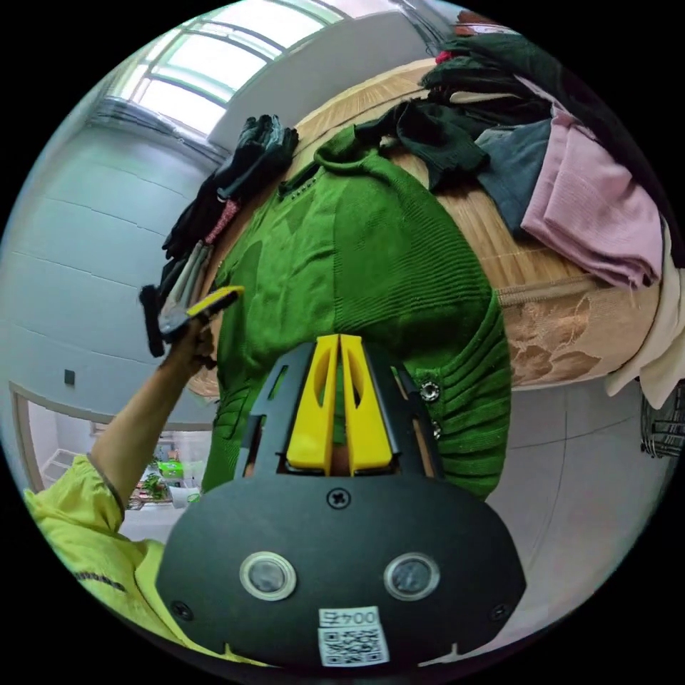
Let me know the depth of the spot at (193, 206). 717 millimetres
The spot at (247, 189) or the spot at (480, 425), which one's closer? the spot at (480, 425)
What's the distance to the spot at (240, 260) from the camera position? 569 millimetres
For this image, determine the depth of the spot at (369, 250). 267 millimetres
